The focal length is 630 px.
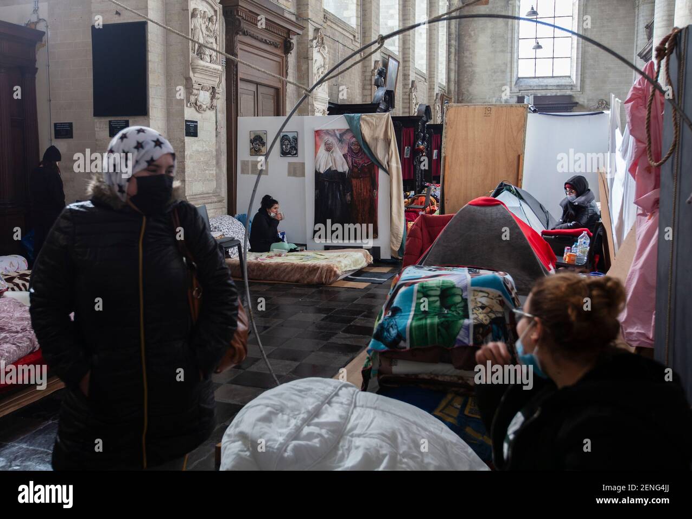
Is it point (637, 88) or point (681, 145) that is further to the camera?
point (637, 88)

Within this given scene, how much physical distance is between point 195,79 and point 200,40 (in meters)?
0.53

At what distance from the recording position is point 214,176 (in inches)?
368

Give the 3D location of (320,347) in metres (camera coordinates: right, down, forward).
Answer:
(-0.21, 0.71, 5.06)

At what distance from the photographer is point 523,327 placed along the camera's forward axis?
4.85ft

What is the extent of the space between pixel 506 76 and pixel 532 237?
2363cm

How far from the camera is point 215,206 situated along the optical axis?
31.3 ft

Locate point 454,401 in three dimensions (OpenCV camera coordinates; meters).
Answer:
(0.51, 0.67, 2.97)

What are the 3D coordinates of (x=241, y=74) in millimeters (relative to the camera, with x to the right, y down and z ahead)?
(-1706, -3019, 10189)

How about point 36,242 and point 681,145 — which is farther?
point 36,242

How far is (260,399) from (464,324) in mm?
1052

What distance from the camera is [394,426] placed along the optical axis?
2.25m

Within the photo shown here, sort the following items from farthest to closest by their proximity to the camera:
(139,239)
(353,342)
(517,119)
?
1. (517,119)
2. (353,342)
3. (139,239)

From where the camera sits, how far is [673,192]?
2808 millimetres

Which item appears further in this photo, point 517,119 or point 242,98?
point 242,98

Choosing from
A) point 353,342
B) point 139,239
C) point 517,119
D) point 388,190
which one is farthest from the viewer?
point 388,190

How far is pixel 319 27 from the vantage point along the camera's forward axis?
12.5 m

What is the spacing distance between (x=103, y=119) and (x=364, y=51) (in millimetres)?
8382

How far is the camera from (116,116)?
8.21m

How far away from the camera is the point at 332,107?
13.7m

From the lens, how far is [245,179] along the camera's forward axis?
33.0 feet

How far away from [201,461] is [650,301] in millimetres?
2678

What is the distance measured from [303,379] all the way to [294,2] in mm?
11047
